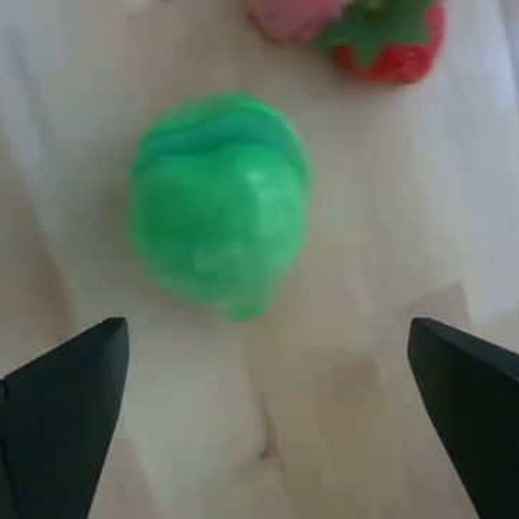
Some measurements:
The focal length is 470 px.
Q1. In the left-right direction, how far is the green pepper at pixel <216, 205> from the fingers?
A1. 1.6 cm to the left

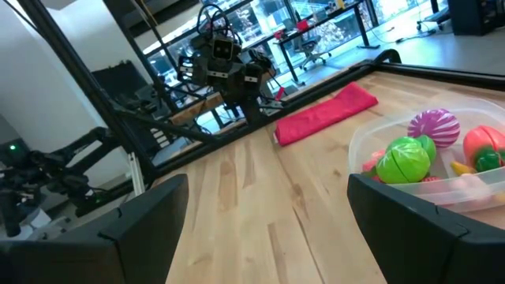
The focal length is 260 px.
Q2. In the left-right direction, how far is the purple ball at pixel <433, 127> from the fingers?
A2. 21.5 cm to the right

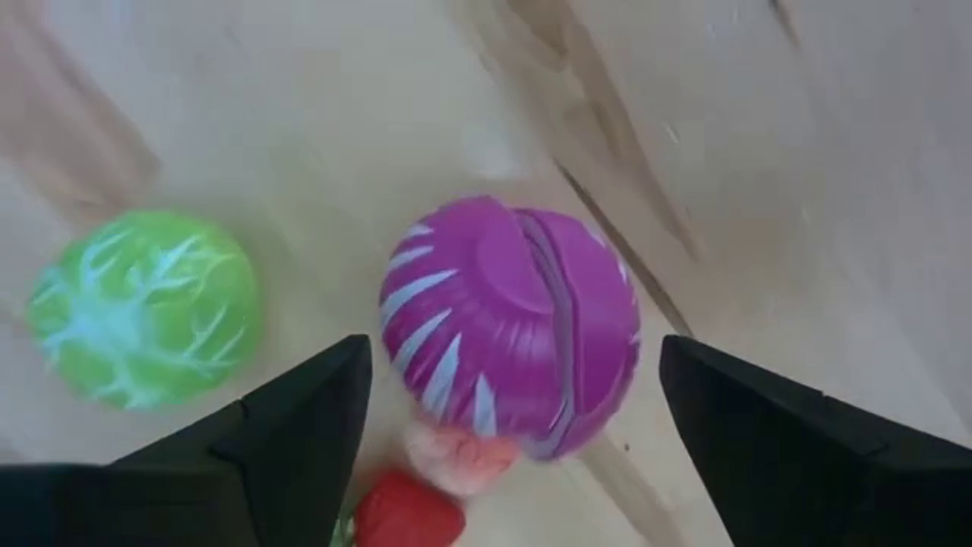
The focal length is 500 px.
Q3. In the left-right direction, how far is the purple ball at pixel <509, 322> from the fingers?
A3. 0.6 cm to the left

